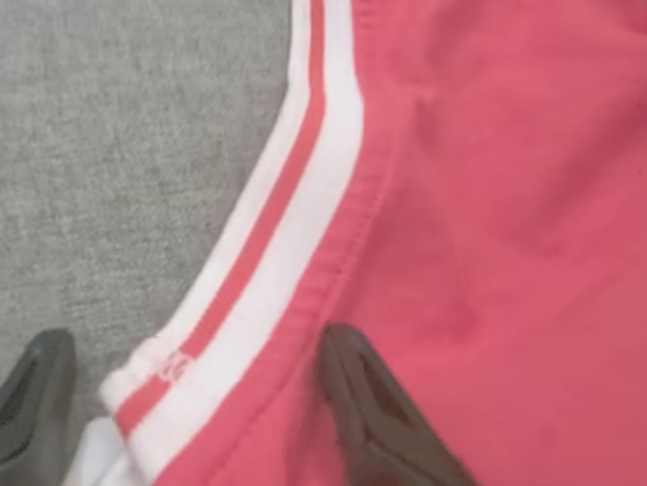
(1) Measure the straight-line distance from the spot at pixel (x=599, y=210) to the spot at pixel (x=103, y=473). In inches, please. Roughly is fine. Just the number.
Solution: 5
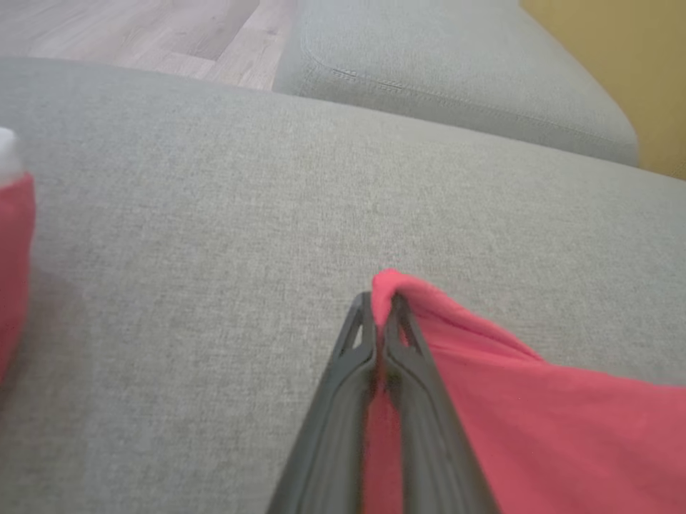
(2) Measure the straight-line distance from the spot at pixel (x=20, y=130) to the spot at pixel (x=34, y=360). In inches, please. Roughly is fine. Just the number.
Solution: 6
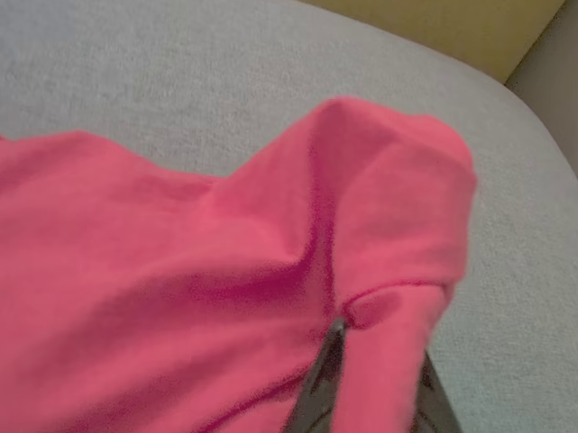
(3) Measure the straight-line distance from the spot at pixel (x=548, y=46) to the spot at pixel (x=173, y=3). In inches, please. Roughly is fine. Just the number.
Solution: 16
